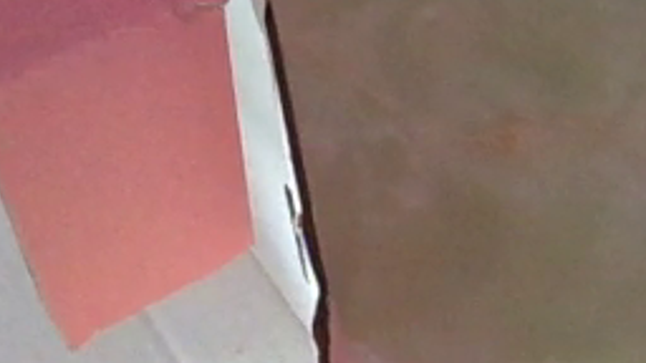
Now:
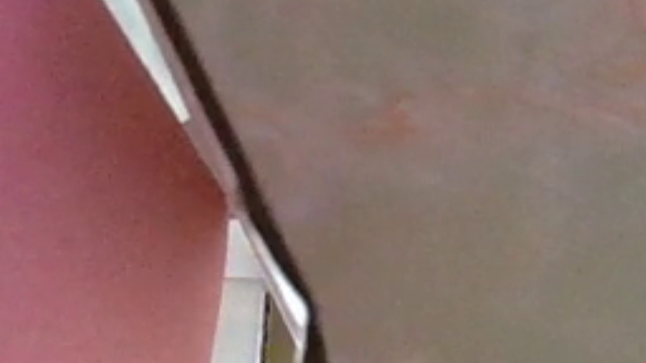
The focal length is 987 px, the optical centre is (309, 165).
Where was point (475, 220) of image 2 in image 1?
[558, 234]
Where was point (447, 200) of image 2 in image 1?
[537, 213]
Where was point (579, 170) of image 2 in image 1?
out of view
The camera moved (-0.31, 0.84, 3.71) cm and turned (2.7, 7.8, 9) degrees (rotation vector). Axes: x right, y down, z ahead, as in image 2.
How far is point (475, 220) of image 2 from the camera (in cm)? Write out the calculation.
In image 1: (558, 234)
Lens distortion: small
With the camera's turn undone = (558, 234) rotated by (-2.7, -7.8, -9) degrees = (431, 250)
Shift in x = 431 - 475 = -44 px
Pixels from centre = 431 - 309 = 122 px
Depth = (focal length × move right - pixels from centre × move ahead) / shift = (987 × (-0.31) - 122 × 3.71) / (-44) = (-305.97 - 452.62) / (-44) = -758.59 / (-44) = 17.2 cm
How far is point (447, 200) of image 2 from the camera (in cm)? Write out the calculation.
In image 1: (537, 213)
Lens distortion: small
With the camera's turn undone = (537, 213) rotated by (-2.7, -7.8, -9) degrees = (408, 233)
Shift in x = 408 - 447 = -39 px
Pixels from centre = 408 - 309 = 99 px
Depth = (focal length × move right - pixels from centre × move ahead) / shift = (987 × (-0.31) - 99 × 3.71) / (-39) = (-305.97 - 367.29) / (-39) = -673.26 / (-39) = 17.3 cm
